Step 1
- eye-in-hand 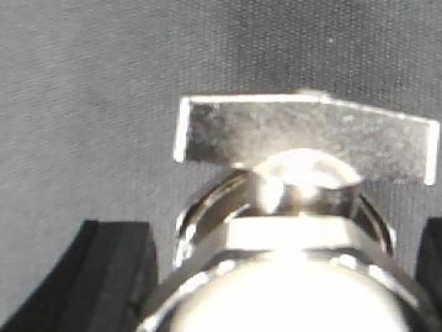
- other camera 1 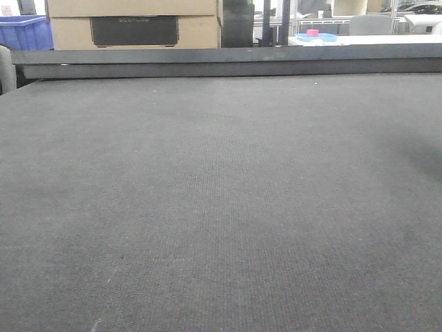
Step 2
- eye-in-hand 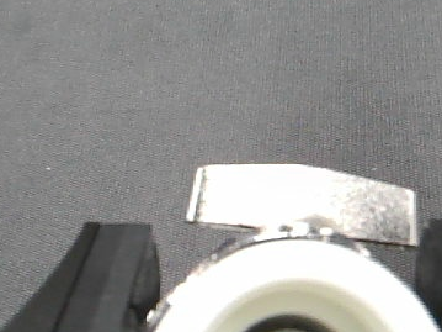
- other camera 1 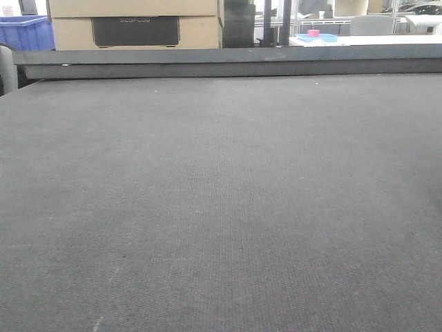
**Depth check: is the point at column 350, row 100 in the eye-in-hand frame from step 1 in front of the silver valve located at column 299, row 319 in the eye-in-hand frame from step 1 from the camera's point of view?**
no

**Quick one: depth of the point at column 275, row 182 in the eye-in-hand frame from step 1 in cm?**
10.6 cm

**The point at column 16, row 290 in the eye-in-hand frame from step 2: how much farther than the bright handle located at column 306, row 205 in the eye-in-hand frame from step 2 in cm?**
22.4 cm

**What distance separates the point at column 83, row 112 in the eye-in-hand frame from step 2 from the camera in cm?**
40.1 cm

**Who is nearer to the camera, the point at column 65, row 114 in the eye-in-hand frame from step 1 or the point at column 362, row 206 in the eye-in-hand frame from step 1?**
the point at column 362, row 206 in the eye-in-hand frame from step 1

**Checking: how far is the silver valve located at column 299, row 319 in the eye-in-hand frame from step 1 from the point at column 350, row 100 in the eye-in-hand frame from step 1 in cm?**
16.1 cm

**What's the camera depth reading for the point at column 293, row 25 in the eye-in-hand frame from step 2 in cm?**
41.7 cm

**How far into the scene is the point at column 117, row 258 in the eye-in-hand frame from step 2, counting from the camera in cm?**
10.2 cm

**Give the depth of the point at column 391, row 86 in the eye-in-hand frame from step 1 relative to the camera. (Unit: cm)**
23.2 cm

